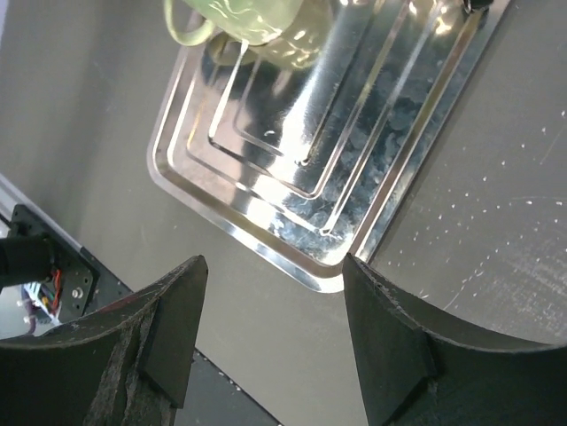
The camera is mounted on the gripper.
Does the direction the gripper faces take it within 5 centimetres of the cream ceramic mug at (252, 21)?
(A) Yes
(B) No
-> A
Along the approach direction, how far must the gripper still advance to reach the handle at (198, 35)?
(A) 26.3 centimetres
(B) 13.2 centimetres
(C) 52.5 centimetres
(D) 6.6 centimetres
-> A
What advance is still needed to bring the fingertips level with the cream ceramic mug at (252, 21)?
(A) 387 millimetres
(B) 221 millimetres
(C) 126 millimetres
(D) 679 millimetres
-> B
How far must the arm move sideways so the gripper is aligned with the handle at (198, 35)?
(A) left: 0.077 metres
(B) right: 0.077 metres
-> A
